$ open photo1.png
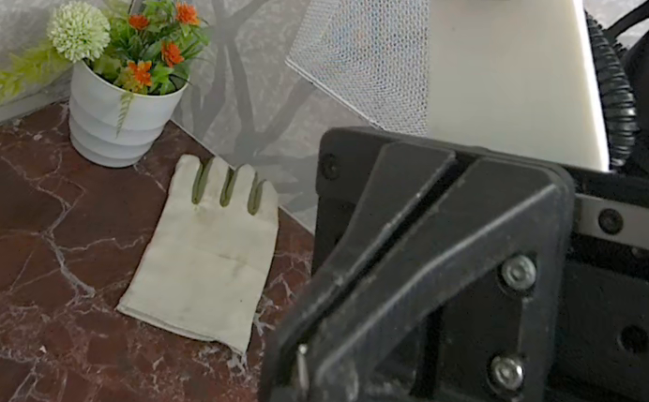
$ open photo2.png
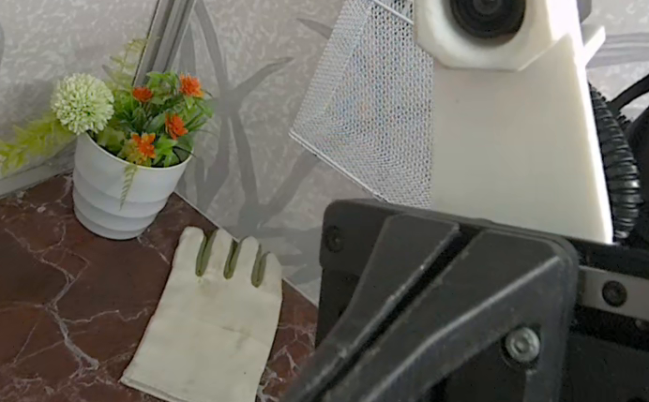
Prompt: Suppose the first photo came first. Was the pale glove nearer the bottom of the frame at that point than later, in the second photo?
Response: no

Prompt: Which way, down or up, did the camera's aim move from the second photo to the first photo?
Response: down

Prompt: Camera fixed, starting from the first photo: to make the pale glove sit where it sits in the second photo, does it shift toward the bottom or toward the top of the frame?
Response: toward the bottom

